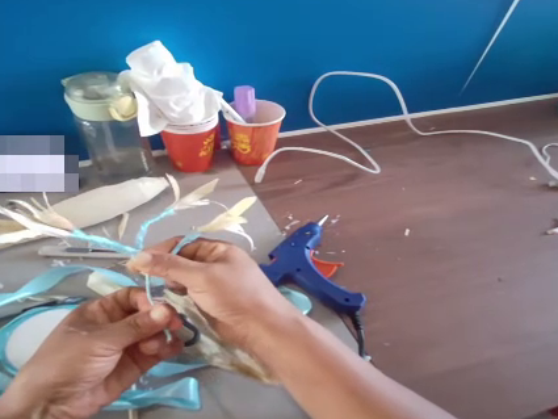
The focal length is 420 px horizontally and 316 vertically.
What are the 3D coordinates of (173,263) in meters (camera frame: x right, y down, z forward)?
(-0.068, 0.047, 0.264)

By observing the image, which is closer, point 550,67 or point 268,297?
point 268,297

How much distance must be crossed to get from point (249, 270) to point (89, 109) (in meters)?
0.28

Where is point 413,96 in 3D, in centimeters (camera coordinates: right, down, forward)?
(19.8, -22.1, 64.7)

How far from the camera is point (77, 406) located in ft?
0.77

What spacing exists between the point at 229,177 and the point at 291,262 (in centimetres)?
19.8

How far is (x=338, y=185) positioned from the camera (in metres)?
0.53

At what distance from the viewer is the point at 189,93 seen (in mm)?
444

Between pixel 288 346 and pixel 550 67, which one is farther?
pixel 550 67

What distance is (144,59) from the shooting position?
402 mm

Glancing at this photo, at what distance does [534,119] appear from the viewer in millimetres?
724

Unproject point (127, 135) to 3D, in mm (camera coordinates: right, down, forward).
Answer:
(-168, -108, 459)

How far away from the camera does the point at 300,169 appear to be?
54.4 centimetres

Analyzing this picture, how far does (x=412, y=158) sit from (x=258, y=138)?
0.22 m

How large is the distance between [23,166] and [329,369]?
44.8cm

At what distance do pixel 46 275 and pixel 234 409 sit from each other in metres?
0.23

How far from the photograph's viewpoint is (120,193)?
0.45 meters

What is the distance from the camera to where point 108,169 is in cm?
48.7

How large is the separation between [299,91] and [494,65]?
291 mm

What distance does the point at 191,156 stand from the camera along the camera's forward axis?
0.51 m
